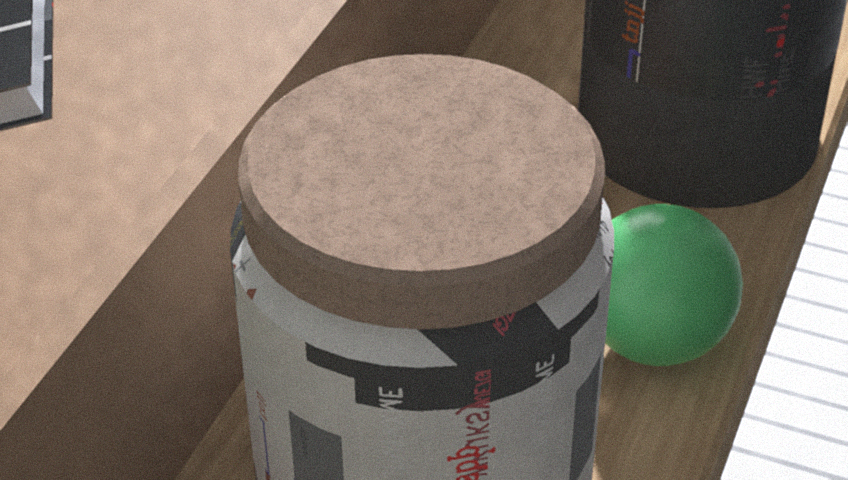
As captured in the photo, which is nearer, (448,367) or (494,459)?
(448,367)

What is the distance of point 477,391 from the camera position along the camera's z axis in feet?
1.034

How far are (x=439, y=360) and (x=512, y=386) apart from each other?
0.71 inches

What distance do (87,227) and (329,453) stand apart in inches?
6.87

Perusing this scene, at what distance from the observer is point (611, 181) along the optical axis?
1.638 feet

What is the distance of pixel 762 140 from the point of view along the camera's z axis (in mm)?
475

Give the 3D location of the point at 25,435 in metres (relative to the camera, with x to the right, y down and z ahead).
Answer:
(-0.081, 0.040, 0.333)

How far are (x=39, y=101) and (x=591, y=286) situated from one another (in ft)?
0.467

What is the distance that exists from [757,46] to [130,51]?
214mm

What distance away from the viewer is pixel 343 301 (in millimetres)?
306

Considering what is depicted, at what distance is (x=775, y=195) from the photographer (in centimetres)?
49.3

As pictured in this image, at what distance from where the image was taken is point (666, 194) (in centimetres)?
48.9

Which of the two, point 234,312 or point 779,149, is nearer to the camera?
point 234,312

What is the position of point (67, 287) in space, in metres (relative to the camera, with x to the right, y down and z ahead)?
(-0.101, 0.013, 0.460)

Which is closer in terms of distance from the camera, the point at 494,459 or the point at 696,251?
the point at 494,459

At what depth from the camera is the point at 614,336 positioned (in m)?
0.422

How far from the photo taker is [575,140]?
32.8 cm
